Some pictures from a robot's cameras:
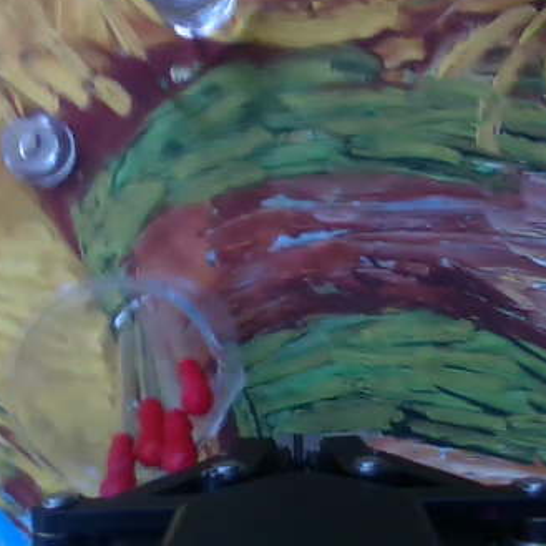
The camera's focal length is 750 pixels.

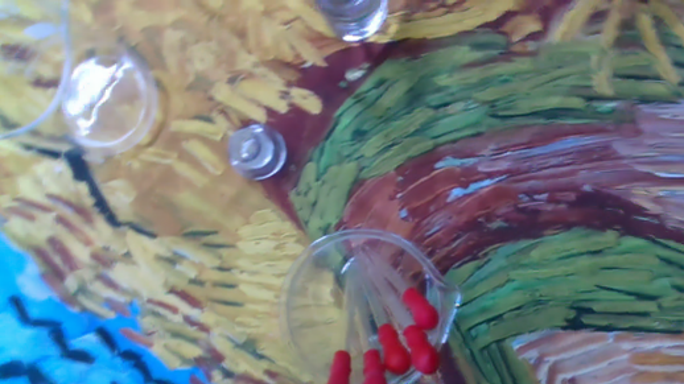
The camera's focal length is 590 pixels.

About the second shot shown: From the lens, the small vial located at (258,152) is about 40.6 cm away.
